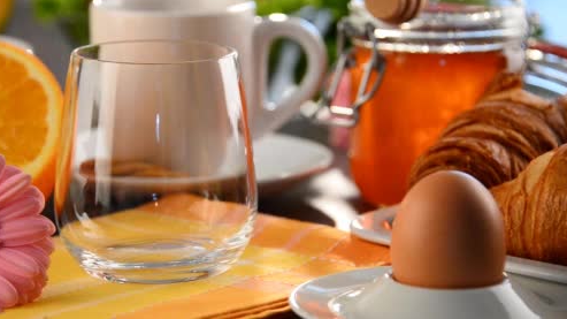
Can you tell how far the clear glass tumbler is from the camera? Roughly is fine. Use a full sentence.
Answer:
Seen from the camera, the clear glass tumbler lies at a depth of 30 in.
How far is the brown boiled egg from where the picture was taken? Roughly is fine. Use a full sentence.
Answer:
In camera coordinates, the brown boiled egg has a depth of 27 in.
Say which is more distant from the camera: the glass jar with honey @ [418, 81] or the spot at [556, 214]. Use a full sentence.
Answer:
When the glass jar with honey @ [418, 81] and the spot at [556, 214] are compared by camera distance, the farther is the glass jar with honey @ [418, 81].
Range to the white ceramic mug? Roughly is fine. Use a full sentence.
Answer:
In this image, the depth of the white ceramic mug is roughly 37 in.
Which object lies further away from the lens, the spot at [299, 149] or the spot at [383, 12]? Use a full sentence.
Answer:
Looking at the spot at [299, 149] and the spot at [383, 12], the one further back is the spot at [299, 149].
Does the spot at [485, 37] lie beyond 22 in of the camera? Write 1 for yes and 0 for no.
Answer:
1
Tell me how far it is between the white ceramic mug @ [216, 30] and the clear glass tumbler @ [154, 160]. Roughly is fine. Use a full sentence.
Answer:
distance from the white ceramic mug @ [216, 30] to the clear glass tumbler @ [154, 160] is roughly 8 in
